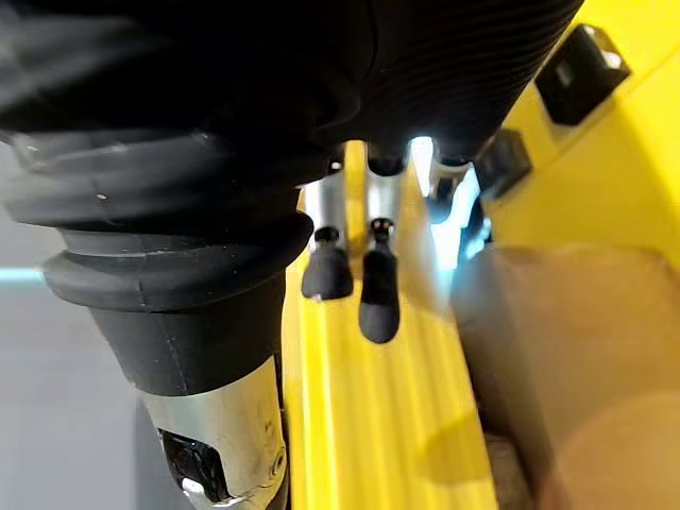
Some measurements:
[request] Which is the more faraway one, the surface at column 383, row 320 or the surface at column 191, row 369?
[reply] The surface at column 383, row 320
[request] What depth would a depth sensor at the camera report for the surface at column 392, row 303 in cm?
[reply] Approx. 13.5 cm
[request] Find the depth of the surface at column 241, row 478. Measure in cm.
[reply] Approx. 9.4 cm
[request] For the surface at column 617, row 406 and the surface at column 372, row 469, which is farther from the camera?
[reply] The surface at column 617, row 406
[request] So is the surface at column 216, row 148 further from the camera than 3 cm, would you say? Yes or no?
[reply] Yes
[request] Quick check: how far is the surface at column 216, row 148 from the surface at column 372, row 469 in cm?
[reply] Approx. 14.6 cm
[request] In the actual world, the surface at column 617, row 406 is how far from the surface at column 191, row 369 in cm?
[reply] Approx. 47.4 cm
